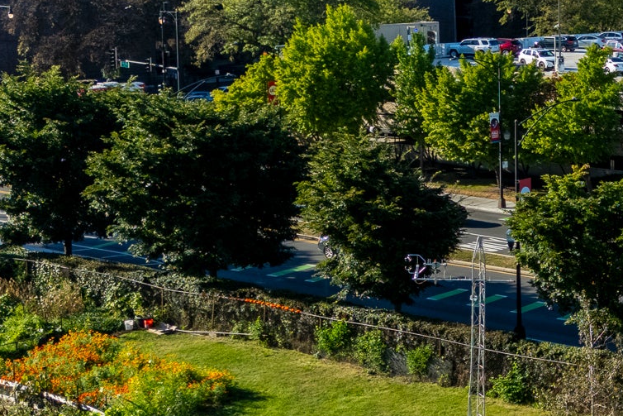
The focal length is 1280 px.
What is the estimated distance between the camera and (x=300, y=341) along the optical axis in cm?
3705

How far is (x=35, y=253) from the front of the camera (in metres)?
48.5

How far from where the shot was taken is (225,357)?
37.0m

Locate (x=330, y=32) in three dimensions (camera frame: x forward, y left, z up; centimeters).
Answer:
(6348, -99, 861)

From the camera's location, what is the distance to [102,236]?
1847 inches

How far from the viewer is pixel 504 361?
1260 inches

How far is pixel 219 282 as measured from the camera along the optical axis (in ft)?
133

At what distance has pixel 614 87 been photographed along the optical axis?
5573cm

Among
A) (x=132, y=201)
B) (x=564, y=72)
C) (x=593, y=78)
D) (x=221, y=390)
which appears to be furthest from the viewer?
(x=564, y=72)

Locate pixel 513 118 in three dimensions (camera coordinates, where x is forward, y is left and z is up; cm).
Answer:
(5843, -929, 412)

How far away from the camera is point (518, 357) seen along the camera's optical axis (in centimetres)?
3139

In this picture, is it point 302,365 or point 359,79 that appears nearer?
point 302,365

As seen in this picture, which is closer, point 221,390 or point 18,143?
point 221,390

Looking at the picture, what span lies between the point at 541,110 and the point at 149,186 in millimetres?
22487

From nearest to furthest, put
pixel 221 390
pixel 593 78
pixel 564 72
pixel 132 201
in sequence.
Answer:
pixel 221 390 < pixel 132 201 < pixel 593 78 < pixel 564 72

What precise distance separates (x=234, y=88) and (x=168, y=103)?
2736cm

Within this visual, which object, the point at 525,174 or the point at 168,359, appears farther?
the point at 525,174

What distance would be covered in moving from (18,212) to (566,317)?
21285 millimetres

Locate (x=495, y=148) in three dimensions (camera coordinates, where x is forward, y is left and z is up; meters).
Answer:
(58.03, -8.39, 2.73)

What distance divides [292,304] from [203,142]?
6.11m

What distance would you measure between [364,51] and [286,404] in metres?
32.8

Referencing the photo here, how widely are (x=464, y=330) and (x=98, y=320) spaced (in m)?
12.4

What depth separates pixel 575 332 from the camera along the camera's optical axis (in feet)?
124
